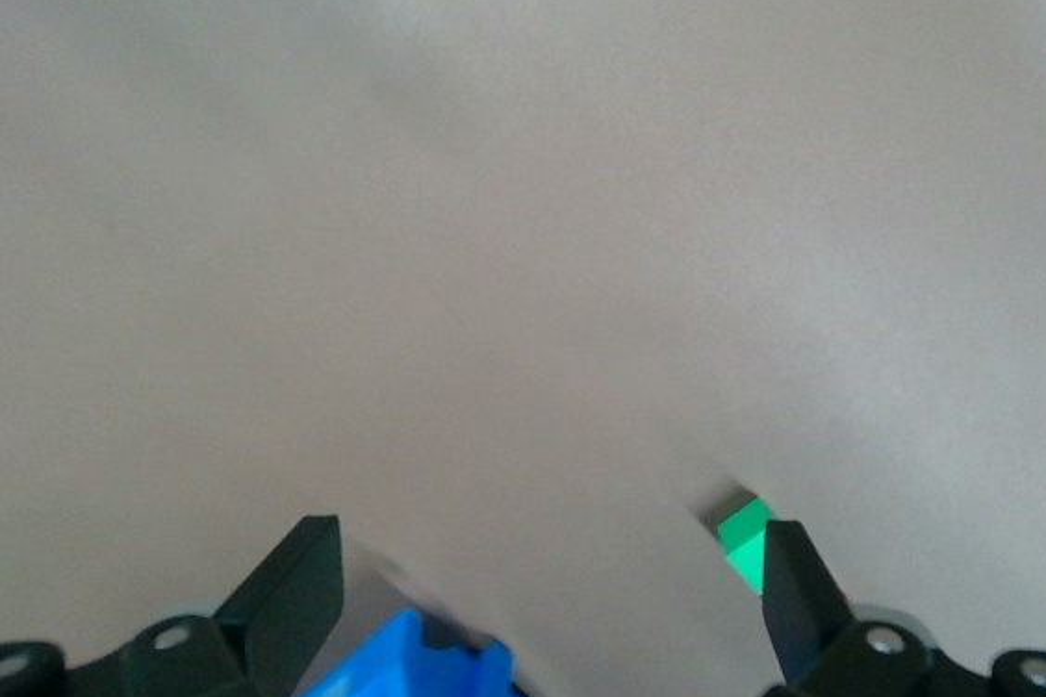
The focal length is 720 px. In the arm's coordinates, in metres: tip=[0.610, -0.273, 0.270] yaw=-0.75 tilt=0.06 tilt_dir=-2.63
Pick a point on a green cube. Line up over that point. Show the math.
Green cube: at (742, 542)
Going straight down, the gripper lands at: (589, 335)
Error right in the image ≈ 0.085 m
Error up in the image ≈ -0.115 m
Image right, in the arm's axes = (cos(yaw), sin(yaw)) = (cos(-0.75), sin(-0.75)) = (0.732, -0.682)
Image up, in the arm's axes = (-sin(yaw), cos(yaw)) = (0.682, 0.732)
Move = error right × image right + error up × image up = 0.085 × (0.732, -0.682) + (-0.115) × (0.682, 0.732) = (-0.016, -0.142) m
New position = tip + move = (0.610, -0.273) + (-0.016, -0.142) = (0.594, -0.415) m
Distance to move = √((-0.016)² + (-0.142)²) = 0.143 m
Lined up before the move (within 0.02 m)? 0.143 ≥ 0.02, so no
